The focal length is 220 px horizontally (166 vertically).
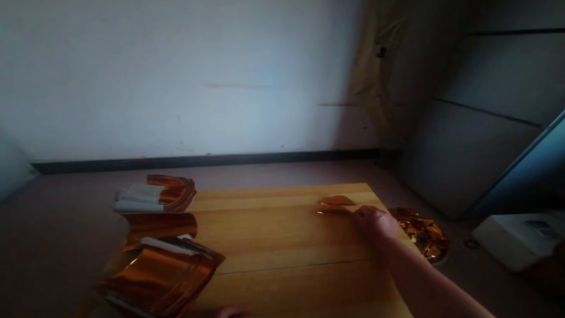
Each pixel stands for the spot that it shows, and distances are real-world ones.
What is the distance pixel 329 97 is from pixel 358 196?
1.087m

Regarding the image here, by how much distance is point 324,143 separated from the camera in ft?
5.670

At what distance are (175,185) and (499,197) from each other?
4.506ft

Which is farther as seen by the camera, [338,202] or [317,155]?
[317,155]

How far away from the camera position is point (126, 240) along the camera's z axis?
18.80 inches

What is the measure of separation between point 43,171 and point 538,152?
2.896 m

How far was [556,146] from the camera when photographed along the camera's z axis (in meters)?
0.771

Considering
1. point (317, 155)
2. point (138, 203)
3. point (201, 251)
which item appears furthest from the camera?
point (317, 155)

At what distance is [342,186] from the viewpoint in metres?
0.657

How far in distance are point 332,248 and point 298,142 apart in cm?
131.7

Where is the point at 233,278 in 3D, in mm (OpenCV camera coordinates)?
(-87, 281, 384)

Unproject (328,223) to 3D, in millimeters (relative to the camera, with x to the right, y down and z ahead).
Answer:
(110, 201, 505)

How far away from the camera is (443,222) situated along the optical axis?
112.5 centimetres

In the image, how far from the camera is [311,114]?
153.1cm

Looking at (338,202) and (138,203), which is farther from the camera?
(338,202)

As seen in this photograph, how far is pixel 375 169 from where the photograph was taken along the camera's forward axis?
1572 millimetres

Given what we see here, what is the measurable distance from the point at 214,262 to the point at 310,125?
4.502 ft

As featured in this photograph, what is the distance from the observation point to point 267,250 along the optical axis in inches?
17.39

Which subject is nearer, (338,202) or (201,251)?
(201,251)

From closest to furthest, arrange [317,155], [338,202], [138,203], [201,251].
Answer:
[201,251]
[138,203]
[338,202]
[317,155]

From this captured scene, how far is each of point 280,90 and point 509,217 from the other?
1485 millimetres

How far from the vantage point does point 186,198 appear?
1.828 ft

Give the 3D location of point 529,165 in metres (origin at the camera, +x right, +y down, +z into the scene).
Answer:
(1.027, 0.031, 0.843)
